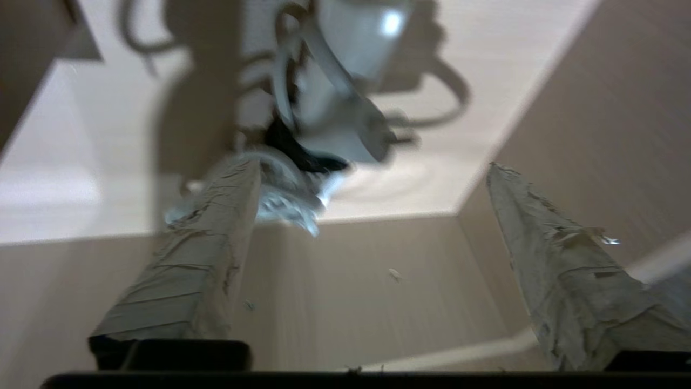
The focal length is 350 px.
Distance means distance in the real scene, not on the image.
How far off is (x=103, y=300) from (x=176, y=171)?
0.103 metres

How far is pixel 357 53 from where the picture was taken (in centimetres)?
12.6

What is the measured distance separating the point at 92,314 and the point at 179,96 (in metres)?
0.159

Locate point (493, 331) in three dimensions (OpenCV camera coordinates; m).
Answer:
(0.111, 0.103, 0.258)

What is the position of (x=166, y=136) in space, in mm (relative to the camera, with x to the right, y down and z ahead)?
(-103, -33, 198)

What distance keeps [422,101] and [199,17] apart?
0.408 ft

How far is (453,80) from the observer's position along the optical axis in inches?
7.78

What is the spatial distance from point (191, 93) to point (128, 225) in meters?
0.132

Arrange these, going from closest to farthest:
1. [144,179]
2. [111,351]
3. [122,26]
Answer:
[111,351]
[122,26]
[144,179]

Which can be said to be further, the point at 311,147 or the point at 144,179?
the point at 144,179

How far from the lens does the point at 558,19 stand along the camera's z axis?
177 mm

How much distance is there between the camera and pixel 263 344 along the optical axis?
22.9 cm

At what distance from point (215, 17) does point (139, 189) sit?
13.2 centimetres

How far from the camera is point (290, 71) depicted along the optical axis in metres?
0.154

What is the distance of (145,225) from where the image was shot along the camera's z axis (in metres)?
0.257

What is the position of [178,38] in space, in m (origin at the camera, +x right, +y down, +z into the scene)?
(-0.076, -0.071, 0.156)

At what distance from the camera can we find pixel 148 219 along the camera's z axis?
0.253 m

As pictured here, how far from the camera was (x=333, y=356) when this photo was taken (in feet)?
0.761

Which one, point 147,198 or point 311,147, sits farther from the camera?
point 147,198

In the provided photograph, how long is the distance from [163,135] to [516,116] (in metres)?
0.220

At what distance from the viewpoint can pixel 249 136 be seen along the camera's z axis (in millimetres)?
208

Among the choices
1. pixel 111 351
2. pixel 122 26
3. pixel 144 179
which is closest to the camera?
pixel 111 351
